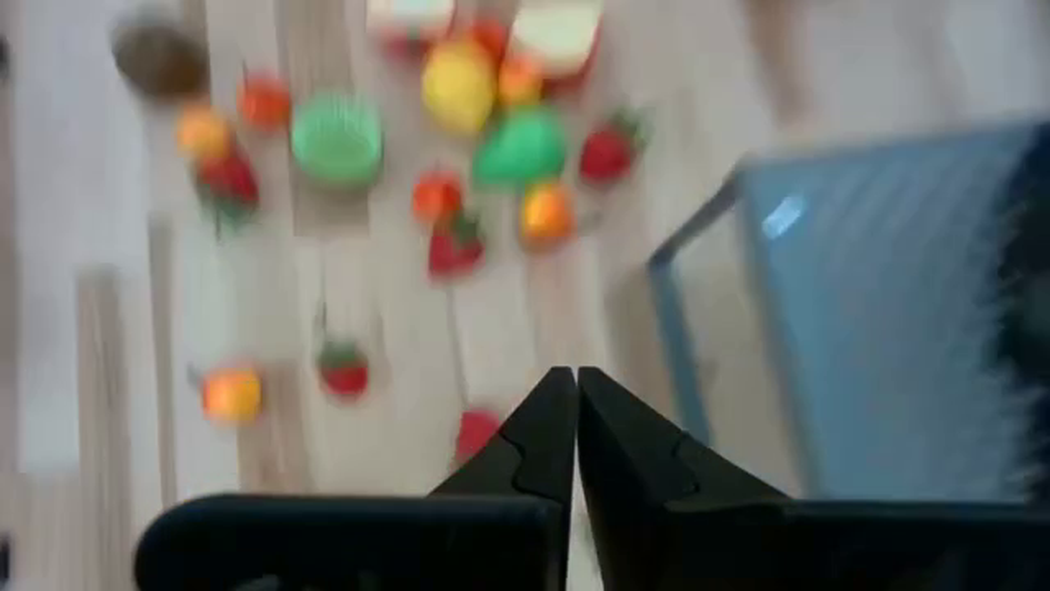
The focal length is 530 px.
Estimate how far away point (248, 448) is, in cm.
30.3
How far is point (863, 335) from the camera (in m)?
0.187
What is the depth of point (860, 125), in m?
0.349
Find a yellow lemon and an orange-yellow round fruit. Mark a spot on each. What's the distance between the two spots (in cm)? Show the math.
Yellow lemon: at (456, 73), depth: about 30.6 cm
Orange-yellow round fruit: at (202, 132), depth: about 30.5 cm
Offset across the image: about 15.1 cm
Depth offset = 30.6 - 30.5 = 0.1 cm
Total distance = sqrt(offset across the image^2 + depth offset^2) = sqrt(15.1^2 + 0.1^2) = 15.1 cm
